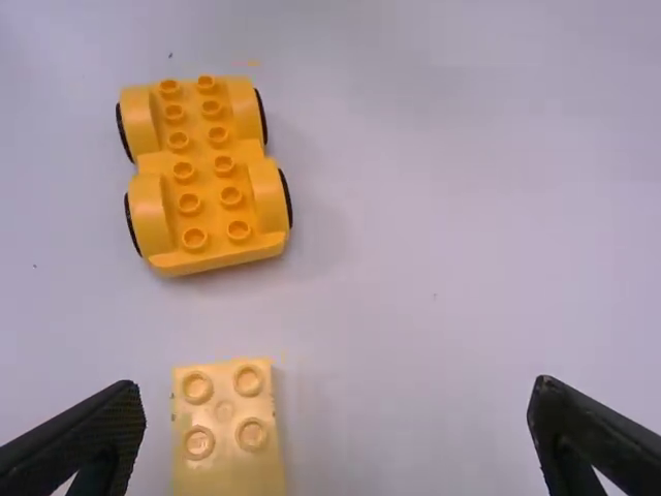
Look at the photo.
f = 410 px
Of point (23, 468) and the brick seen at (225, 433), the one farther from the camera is the brick seen at (225, 433).
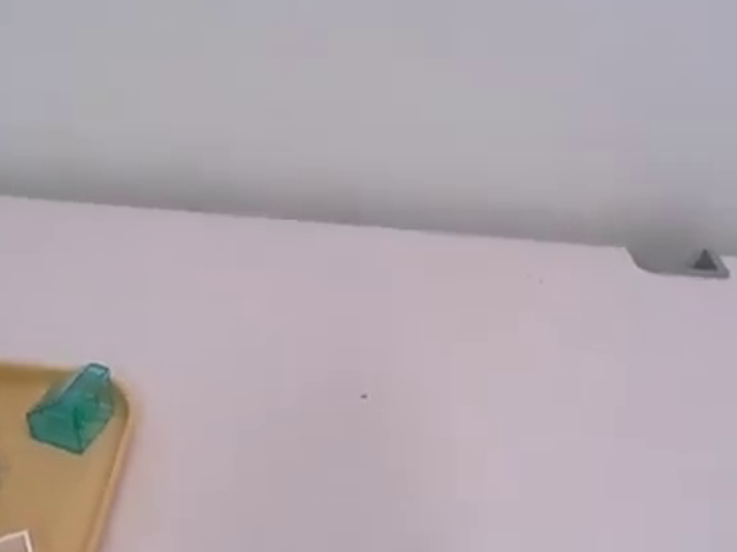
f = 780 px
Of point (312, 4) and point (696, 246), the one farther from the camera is point (696, 246).
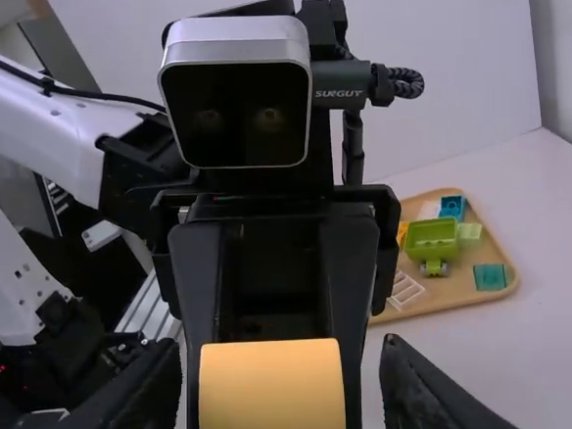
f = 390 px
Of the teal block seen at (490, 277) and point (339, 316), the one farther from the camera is the teal block seen at (490, 277).
